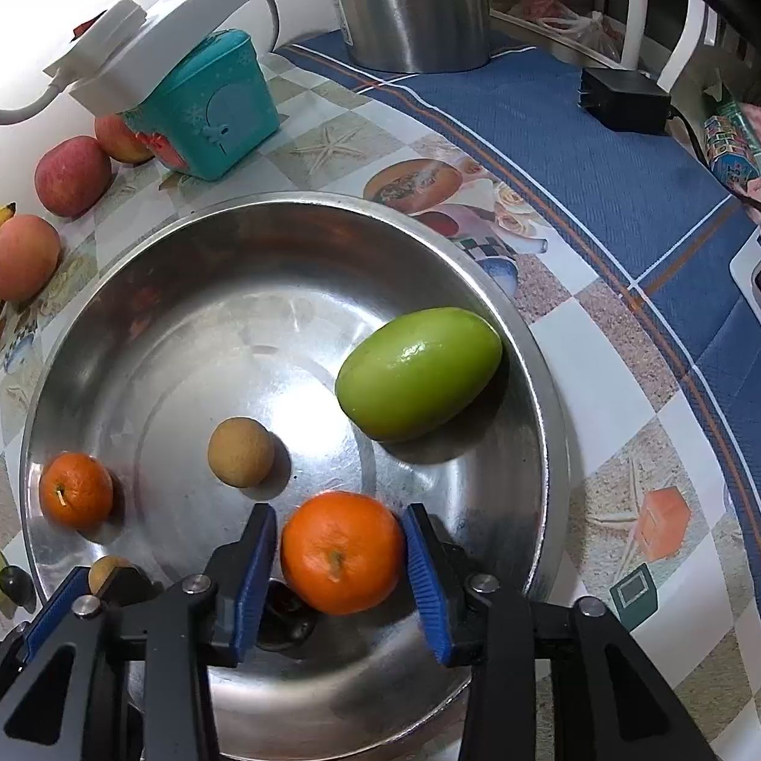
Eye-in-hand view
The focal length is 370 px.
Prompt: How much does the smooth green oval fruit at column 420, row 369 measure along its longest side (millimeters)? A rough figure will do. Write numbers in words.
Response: Forty-nine millimetres.

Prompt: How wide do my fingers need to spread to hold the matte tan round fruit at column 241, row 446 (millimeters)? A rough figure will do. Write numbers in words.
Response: Twenty-four millimetres.

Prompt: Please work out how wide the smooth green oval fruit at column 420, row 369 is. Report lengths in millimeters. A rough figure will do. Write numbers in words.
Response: Thirty-four millimetres.

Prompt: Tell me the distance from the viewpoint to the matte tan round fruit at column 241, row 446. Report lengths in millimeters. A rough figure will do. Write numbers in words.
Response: One hundred twenty-four millimetres.

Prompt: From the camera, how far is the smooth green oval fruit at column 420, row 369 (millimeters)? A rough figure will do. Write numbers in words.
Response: One hundred one millimetres.

